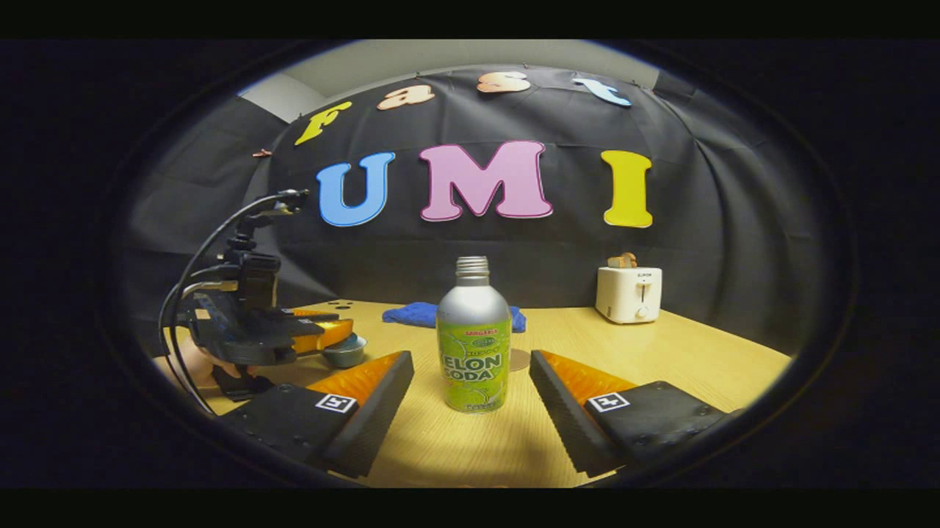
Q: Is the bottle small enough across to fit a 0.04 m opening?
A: no
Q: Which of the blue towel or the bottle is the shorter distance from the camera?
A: the bottle
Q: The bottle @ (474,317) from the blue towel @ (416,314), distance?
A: approximately 0.427 m
